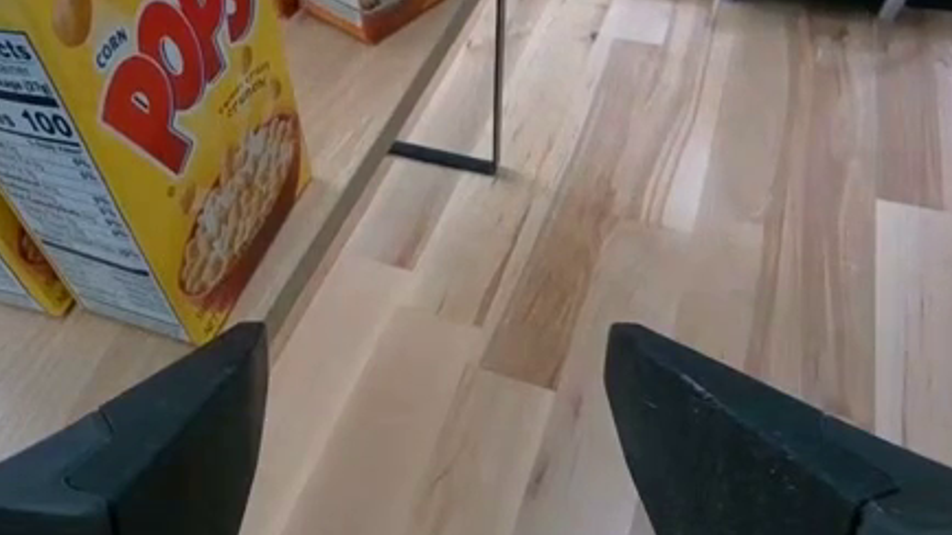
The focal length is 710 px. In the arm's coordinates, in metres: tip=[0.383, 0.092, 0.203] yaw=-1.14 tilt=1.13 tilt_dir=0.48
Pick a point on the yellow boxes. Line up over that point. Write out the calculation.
Yellow boxes: at (117, 97)
Going straight down, the gripper lands: below the image
Error right in the image ≈ -0.060 m
Error up in the image ≈ 0.054 m
Image right, in the arm's axes = (cos(yaw), sin(yaw)) = (cos(-1.14), sin(-1.14)) = (0.418, -0.909)
Image up, in the arm's axes = (-sin(yaw), cos(yaw)) = (0.909, 0.418)
Move = error right × image right + error up × image up = -0.060 × (0.418, -0.909) + 0.054 × (0.909, 0.418) = (0.024, 0.077) m
New position = tip + move = (0.383, 0.092) + (0.024, 0.077) = (0.407, 0.169) m
Distance to move = √(0.024² + 0.077²) = 0.081 m
Lined up already (within 0.02 m)? 0.081 ≥ 0.02, so no
